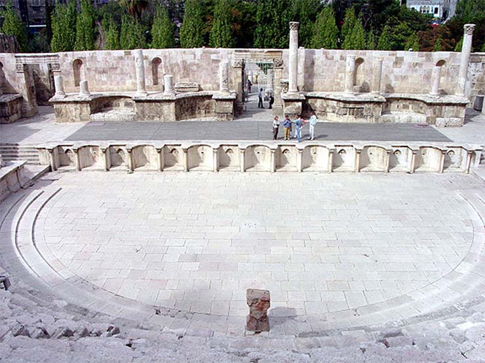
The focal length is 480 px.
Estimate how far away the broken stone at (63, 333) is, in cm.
589.5
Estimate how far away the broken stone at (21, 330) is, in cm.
570.7
